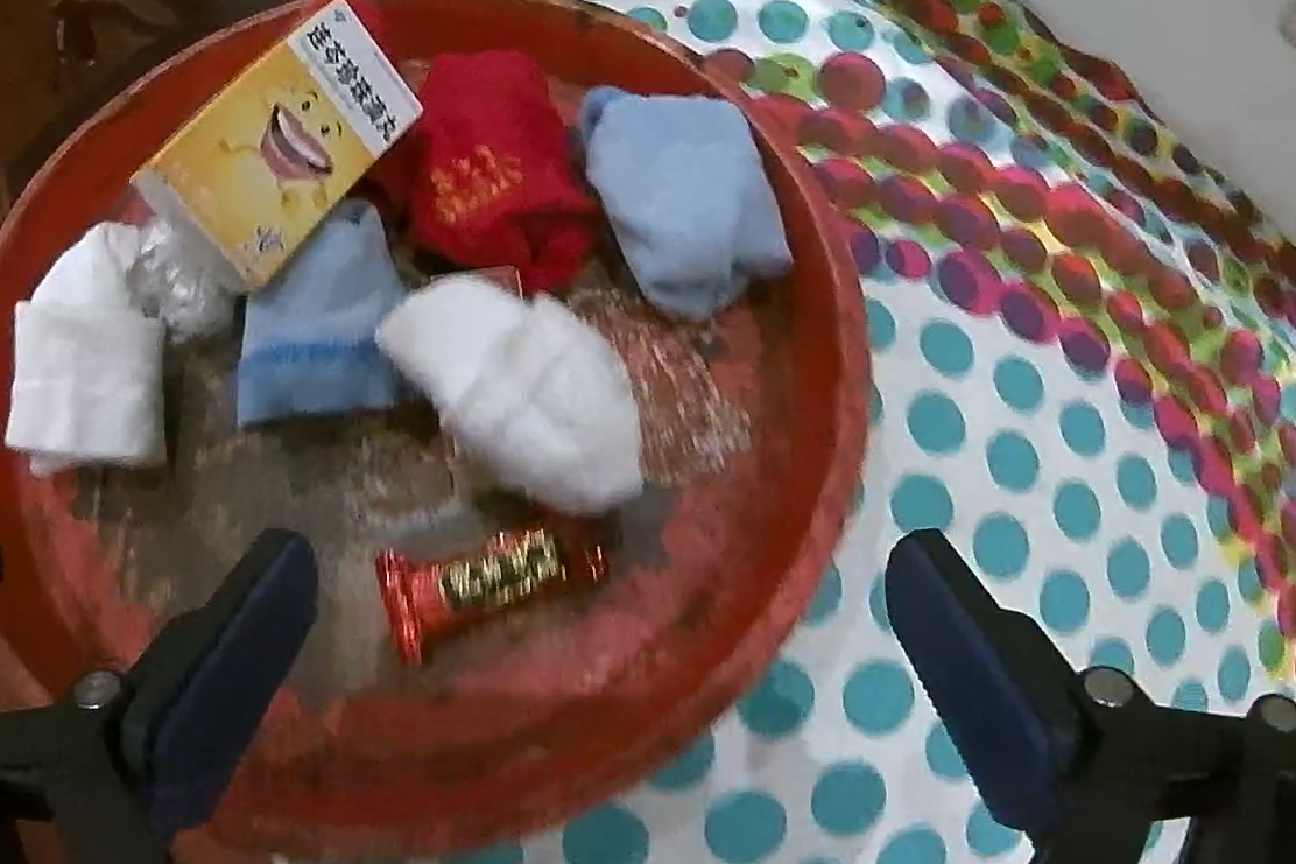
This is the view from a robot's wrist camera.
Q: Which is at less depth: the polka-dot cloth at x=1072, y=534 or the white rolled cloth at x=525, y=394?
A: white rolled cloth
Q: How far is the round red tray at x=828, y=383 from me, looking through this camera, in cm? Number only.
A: 20
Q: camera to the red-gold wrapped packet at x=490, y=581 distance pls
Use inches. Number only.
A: 7
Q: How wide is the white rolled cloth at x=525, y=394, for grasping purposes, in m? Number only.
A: 0.04
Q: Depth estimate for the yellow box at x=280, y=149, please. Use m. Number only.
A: 0.19
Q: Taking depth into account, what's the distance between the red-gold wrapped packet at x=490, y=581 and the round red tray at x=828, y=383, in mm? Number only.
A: 112
